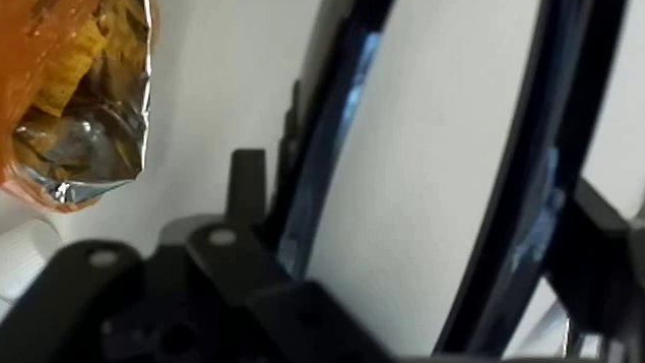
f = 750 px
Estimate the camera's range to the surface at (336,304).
The surface at (336,304) sits about 10.0 centimeters away.
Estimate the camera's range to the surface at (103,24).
The surface at (103,24) sits about 28.4 centimeters away.
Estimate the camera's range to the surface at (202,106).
The surface at (202,106) sits about 31.9 centimeters away.
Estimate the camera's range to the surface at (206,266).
The surface at (206,266) sits about 11.5 centimeters away.
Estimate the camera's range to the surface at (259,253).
The surface at (259,253) sits about 11.9 centimeters away.
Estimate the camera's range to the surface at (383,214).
The surface at (383,214) sits about 32.3 centimeters away.
